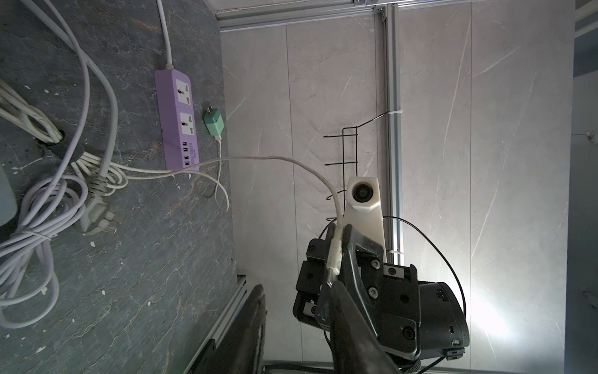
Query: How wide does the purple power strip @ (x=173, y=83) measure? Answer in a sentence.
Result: A gripper closing on the purple power strip @ (x=173, y=83) needs an opening of about 5.3 cm.
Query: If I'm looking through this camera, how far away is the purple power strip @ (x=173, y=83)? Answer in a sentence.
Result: In this image, the depth of the purple power strip @ (x=173, y=83) is roughly 33.3 cm.
